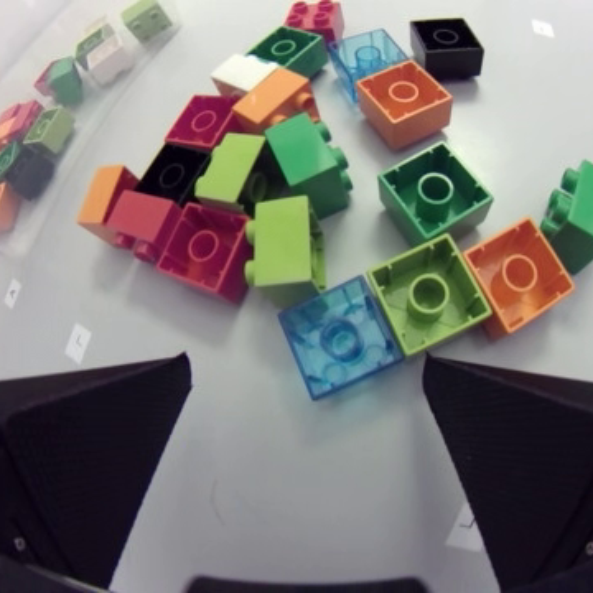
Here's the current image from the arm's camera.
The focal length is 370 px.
- the translucent blue brick at (338, 330) aperture needed (centimeters): 3.2
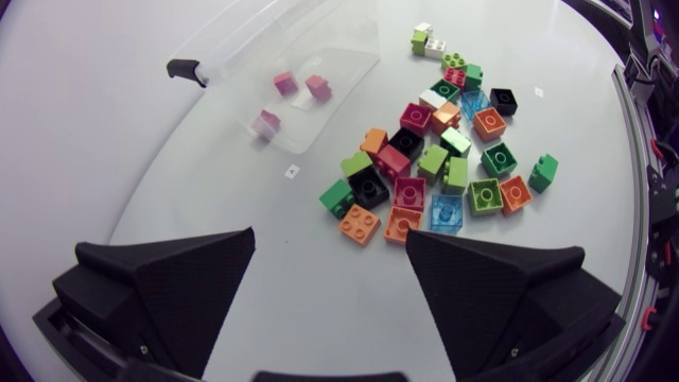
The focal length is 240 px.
- the orange brick at (359, 224) aperture needed (centimeters): 3.3
